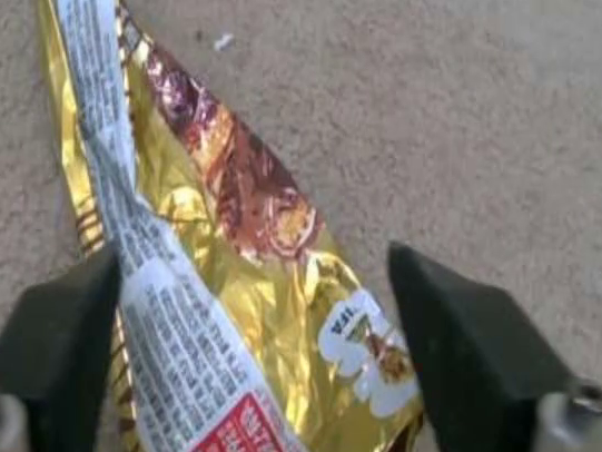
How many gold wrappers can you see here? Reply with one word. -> One
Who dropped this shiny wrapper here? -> I can't tell from the photo
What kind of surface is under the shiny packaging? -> A rough, greyish-brown surface
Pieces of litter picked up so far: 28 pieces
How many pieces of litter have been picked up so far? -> 28 pieces
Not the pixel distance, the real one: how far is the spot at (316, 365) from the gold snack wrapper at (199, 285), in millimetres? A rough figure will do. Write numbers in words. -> Thirty-seven millimetres.
